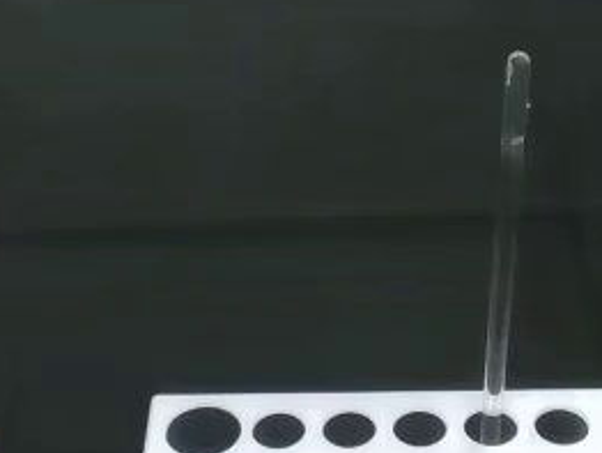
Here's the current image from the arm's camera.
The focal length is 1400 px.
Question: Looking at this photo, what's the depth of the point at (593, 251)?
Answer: The distance between the lens and the point at (593, 251) is 787 millimetres.

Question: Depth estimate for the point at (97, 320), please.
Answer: From where the picture was taken, the point at (97, 320) is about 755 millimetres away.

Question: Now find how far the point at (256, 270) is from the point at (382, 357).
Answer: The distance separating the point at (382, 357) and the point at (256, 270) is roughly 99 millimetres.

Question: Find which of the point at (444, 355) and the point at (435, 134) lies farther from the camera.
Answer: Checking the point at (444, 355) against the point at (435, 134), the farther from the camera turns out to be the point at (435, 134).

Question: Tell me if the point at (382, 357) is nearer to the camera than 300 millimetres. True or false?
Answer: False

